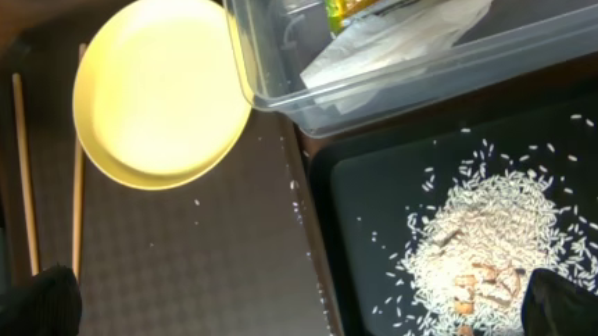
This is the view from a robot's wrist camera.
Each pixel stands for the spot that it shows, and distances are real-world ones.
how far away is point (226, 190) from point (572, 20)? About 28.5 cm
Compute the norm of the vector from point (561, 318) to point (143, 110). About 40.8 cm
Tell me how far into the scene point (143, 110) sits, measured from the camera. About 43.0 cm
